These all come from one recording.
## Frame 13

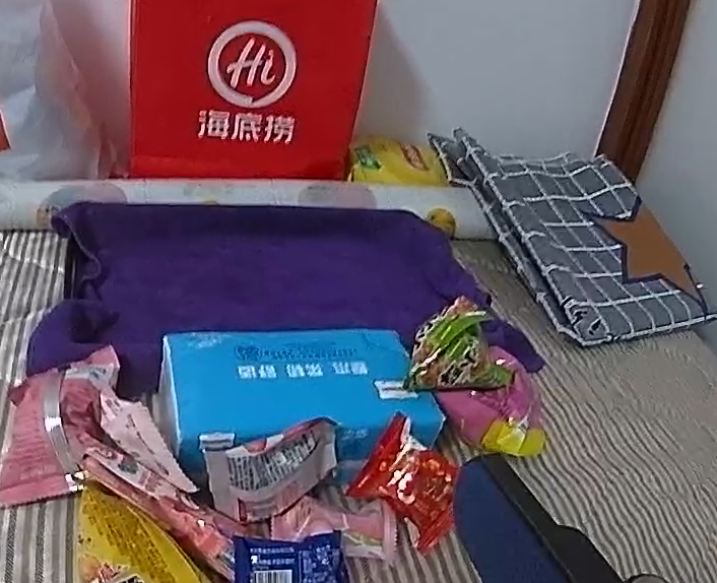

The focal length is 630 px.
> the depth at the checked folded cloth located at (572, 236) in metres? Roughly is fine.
Approx. 0.68 m
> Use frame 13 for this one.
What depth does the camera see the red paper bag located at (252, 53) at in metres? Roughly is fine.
Approx. 0.55 m
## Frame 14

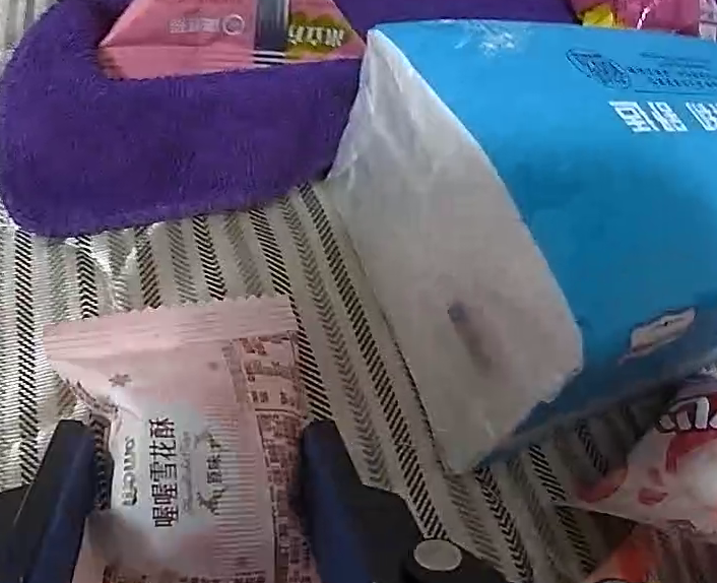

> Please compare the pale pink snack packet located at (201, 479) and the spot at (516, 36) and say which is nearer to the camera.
The pale pink snack packet located at (201, 479)
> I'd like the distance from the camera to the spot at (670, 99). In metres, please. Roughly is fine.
Approx. 0.13 m
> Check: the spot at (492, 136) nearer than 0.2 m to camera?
Yes
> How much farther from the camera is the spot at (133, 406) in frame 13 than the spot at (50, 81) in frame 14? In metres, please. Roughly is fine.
0.19 m
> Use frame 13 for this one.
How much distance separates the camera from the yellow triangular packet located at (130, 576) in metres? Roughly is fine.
Approx. 0.24 m
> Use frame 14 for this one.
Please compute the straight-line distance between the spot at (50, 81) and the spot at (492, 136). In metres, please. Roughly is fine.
Approx. 0.10 m
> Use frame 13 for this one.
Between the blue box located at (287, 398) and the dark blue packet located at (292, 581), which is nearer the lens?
The dark blue packet
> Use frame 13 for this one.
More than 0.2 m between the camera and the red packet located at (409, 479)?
Yes
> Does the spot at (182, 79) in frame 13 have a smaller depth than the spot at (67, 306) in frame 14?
No
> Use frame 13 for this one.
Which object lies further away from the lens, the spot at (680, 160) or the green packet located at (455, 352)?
The spot at (680, 160)
